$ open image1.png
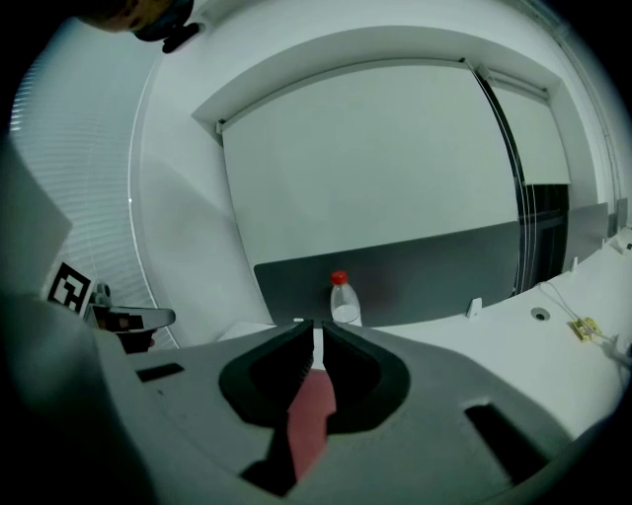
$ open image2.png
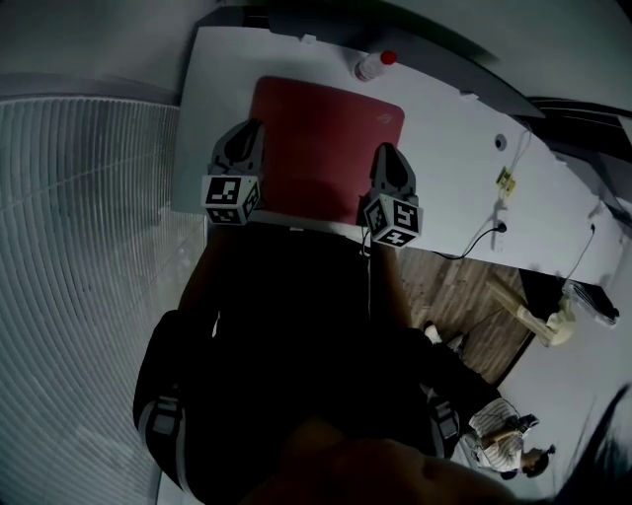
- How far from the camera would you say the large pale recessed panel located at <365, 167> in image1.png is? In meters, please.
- 0.451 metres
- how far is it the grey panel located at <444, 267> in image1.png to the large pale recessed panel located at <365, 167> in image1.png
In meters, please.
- 0.380 metres
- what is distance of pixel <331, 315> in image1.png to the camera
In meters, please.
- 0.403 metres
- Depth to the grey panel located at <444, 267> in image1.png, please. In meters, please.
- 0.286 metres
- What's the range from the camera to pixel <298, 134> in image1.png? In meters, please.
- 0.483 metres
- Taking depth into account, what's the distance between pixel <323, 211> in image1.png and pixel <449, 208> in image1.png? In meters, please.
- 0.445 metres
